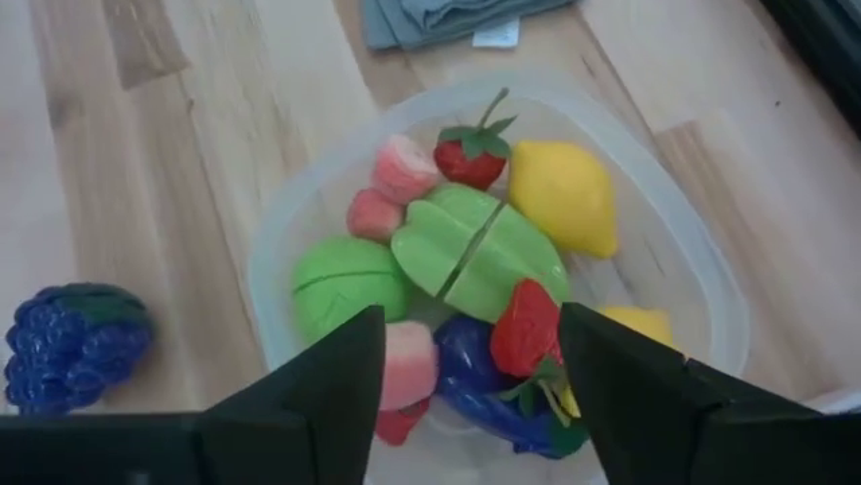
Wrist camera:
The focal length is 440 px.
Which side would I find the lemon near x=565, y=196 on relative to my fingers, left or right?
right

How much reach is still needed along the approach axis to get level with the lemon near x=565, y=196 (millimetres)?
80

